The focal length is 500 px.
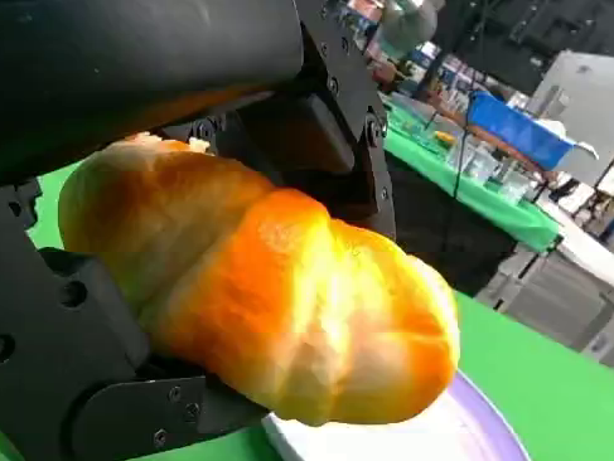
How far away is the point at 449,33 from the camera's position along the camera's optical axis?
94.57 inches

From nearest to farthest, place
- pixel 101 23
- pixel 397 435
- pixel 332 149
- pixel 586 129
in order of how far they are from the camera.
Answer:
1. pixel 101 23
2. pixel 332 149
3. pixel 397 435
4. pixel 586 129

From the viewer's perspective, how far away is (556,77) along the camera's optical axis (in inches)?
62.91

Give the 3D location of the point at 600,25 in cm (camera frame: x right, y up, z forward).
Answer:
(124.6, 87.3, 204.2)

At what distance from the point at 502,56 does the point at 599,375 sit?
2049 millimetres

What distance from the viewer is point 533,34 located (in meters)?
2.196

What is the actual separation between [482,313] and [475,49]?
210.7cm

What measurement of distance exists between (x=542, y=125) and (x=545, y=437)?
85.8cm

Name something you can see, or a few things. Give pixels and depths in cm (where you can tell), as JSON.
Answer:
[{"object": "green table", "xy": [560, 388], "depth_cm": 51.8}, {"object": "bread roll", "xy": [283, 287]}]

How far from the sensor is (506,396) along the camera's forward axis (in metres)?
0.438

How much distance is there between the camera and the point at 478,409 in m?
0.352

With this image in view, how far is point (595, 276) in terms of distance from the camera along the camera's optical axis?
1170 mm

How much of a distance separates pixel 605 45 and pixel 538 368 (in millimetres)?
2044

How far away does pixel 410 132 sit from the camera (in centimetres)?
113.6

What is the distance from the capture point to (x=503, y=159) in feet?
3.646

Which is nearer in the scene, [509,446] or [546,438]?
[509,446]

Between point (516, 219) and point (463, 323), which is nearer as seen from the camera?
point (463, 323)

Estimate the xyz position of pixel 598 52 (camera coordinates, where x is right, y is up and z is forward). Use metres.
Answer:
(1.244, 0.765, 2.062)
